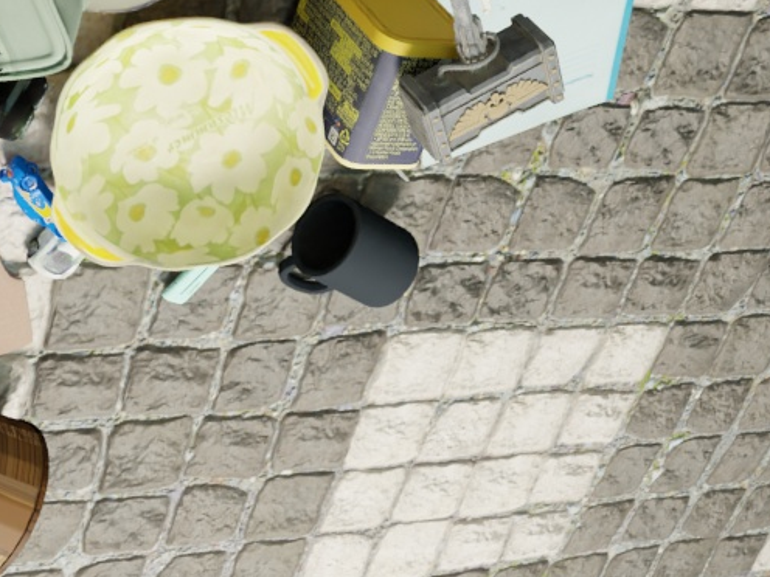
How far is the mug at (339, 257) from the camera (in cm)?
115.2
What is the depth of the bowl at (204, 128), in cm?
100.2
